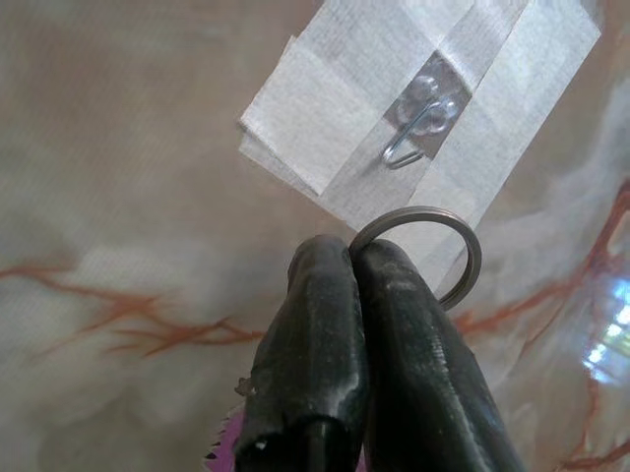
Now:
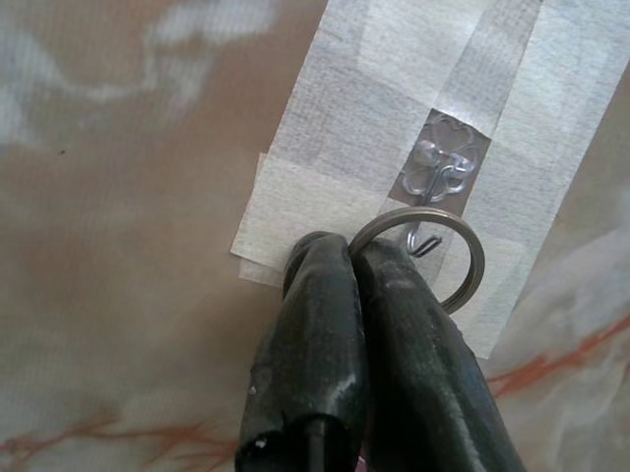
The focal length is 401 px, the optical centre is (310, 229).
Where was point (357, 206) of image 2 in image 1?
[357, 116]
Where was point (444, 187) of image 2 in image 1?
[429, 124]
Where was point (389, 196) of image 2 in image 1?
[384, 116]
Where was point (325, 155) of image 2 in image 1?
[343, 59]
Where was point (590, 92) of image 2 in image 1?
[548, 84]
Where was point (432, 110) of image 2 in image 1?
[435, 51]
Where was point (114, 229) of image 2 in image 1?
[138, 59]
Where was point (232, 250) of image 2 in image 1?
[241, 119]
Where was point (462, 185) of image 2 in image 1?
[443, 126]
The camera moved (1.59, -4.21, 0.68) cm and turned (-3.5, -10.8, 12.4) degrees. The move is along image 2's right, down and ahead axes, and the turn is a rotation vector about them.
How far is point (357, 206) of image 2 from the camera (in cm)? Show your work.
Match in image 1: (357, 116)
Lens distortion: small
With the camera's turn undone = (357, 116) rotated by (3.5, 10.8, -12.4) degrees = (407, 68)
Shift in y = 68 − 206 = -138 px
Pixels from centre = 68 − 229 = -161 px
Depth = (focal length × move down − pixels from centre × move ahead) / shift = (401 × (-4.21) − (-161) × 0.68) / (-138) = (-1688.21 − (-109.48)) / (-138) = -1578.73 / (-138) = 11.4 cm
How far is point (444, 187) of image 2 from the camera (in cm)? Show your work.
Match in image 1: (429, 124)
Lens distortion: small
With the camera's turn undone = (429, 124) rotated by (3.5, 10.8, -12.4) degrees = (489, 54)
Shift in y = 54 − 187 = -133 px
Pixels from centre = 54 − 229 = -175 px
Depth = (focal length × move down − pixels from centre × move ahead) / shift = (401 × (-4.21) − (-175) × 0.68) / (-133) = (-1688.21 − (-119)) / (-133) = -1569.21 / (-133) = 11.8 cm
